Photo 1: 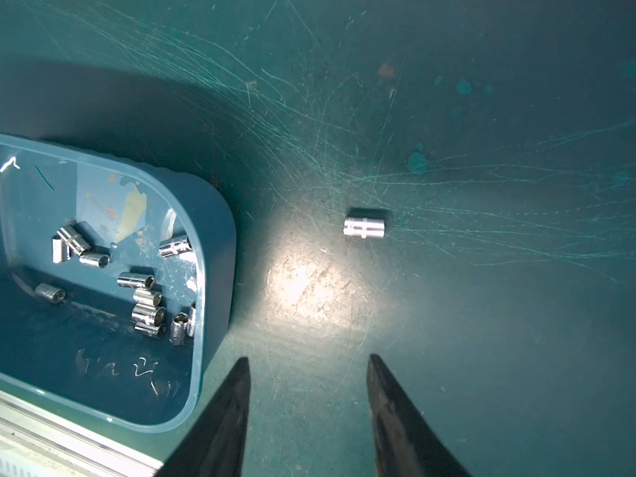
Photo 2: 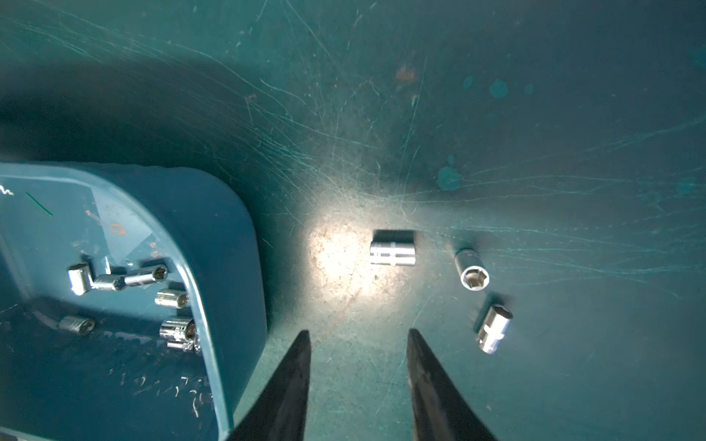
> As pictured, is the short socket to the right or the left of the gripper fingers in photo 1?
left
